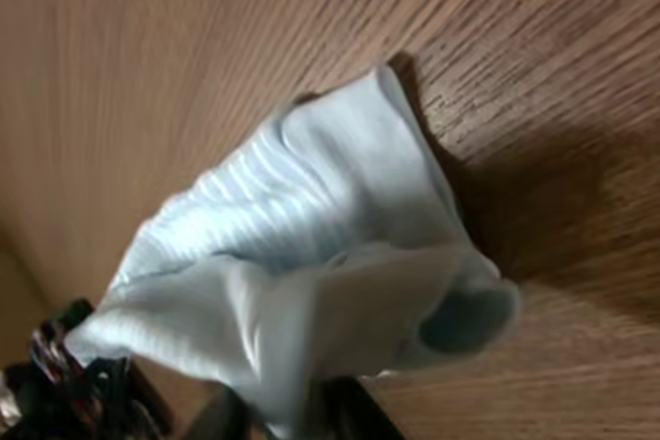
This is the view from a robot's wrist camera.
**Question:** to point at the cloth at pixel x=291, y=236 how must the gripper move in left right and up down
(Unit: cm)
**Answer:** left by 0.3 centimetres and up by 0.9 centimetres

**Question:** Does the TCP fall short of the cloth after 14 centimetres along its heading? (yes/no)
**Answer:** no

